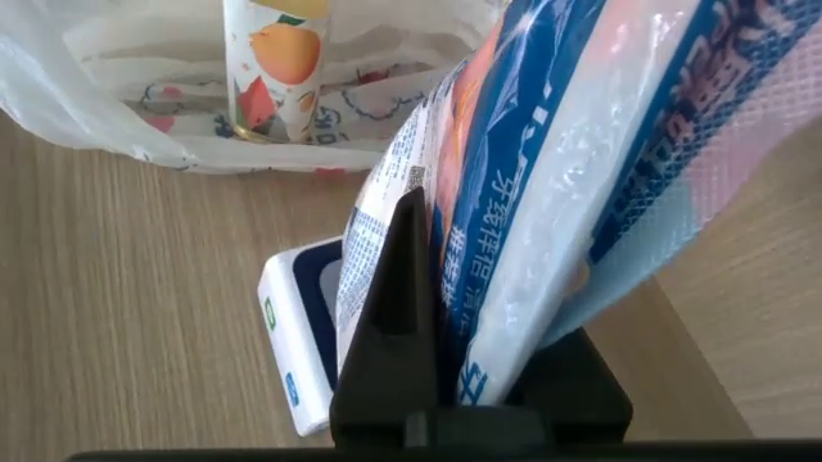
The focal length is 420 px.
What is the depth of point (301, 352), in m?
0.220
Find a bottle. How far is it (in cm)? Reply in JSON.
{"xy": [278, 64], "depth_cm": 26.1}
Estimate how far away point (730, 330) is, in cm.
34.1
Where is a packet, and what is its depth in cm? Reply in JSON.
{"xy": [565, 193], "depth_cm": 5.7}
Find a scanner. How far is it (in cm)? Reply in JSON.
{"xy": [302, 327], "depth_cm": 22.3}
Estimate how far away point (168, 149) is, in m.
0.241
